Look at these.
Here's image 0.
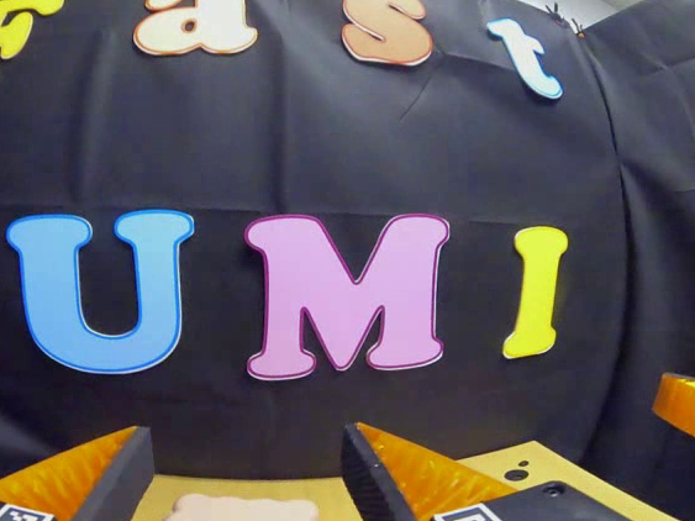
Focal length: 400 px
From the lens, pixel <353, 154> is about 66.8 cm away.
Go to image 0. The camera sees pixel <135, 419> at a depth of 61.2 cm.
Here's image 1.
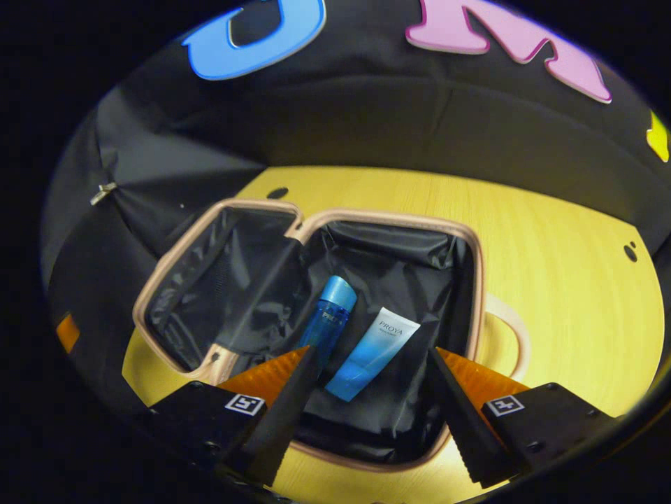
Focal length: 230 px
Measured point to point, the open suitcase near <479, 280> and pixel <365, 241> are 15.8 cm apart.
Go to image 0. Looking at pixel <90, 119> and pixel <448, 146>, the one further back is pixel <448, 146>.
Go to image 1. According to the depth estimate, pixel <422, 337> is 21.8 cm from the camera.
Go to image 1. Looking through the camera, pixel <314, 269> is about 30.8 cm away.
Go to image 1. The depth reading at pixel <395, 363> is 20.5 cm.
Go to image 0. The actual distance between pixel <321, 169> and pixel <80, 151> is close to 42.3 cm.
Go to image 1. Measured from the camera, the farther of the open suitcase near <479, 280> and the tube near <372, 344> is the tube.
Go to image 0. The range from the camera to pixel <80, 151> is 53.5 cm.
